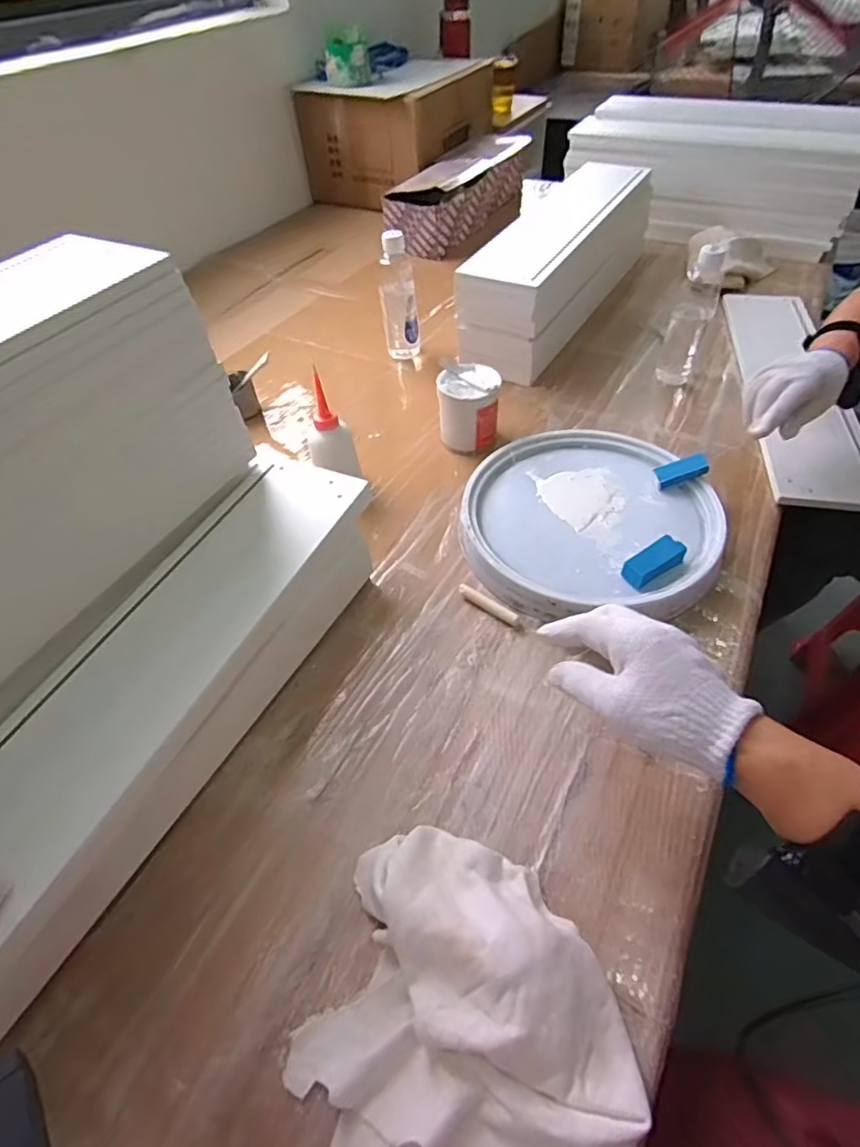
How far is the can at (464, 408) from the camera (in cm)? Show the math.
Edges: (468, 363), (468, 454)
Real size ≈ 12.6 cm
Size in pixels = 454 - 363 = 91 px
Focal length ≈ 570 px
Distance = focal length × real size / size in pixels = 570 × 12.6 / 91 = 78.9 cm
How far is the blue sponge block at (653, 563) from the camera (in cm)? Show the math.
Edges: (625, 582), (682, 543)
Real size ≈ 7.4 cm
Size in pixels = √((682 - 625)² + (582 - 543)²) = 69 px
Distance = focal length × real size / size in pixels = 570 × 7.4 / 69 = 61.1 cm
